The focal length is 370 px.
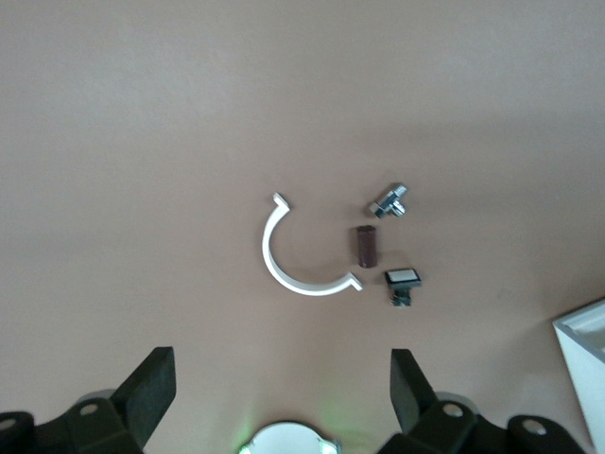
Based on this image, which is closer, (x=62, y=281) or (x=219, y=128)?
(x=219, y=128)

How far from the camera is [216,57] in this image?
48.3 cm

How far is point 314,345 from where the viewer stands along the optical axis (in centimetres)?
64.0

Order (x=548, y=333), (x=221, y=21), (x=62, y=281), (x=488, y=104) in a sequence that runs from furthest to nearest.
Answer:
(x=548, y=333), (x=62, y=281), (x=488, y=104), (x=221, y=21)

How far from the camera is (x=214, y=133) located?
20.31 inches

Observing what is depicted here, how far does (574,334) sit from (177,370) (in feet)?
2.208

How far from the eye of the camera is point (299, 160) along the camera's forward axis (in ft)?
1.744

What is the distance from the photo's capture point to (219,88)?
496 mm

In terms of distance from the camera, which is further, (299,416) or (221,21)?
(299,416)

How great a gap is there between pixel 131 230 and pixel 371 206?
368 mm

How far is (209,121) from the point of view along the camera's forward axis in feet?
1.674

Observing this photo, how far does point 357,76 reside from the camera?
49.5 centimetres

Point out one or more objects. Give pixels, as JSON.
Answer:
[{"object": "white half-ring", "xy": [283, 276]}]

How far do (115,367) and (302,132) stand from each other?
52.1 cm

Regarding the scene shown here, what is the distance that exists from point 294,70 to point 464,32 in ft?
0.756

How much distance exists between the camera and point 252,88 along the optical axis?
49.7cm

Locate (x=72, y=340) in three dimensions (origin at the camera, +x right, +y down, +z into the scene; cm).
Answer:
(-40.1, 18.9, 62.4)

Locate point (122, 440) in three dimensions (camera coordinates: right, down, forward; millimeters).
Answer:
(-43, 49, 85)
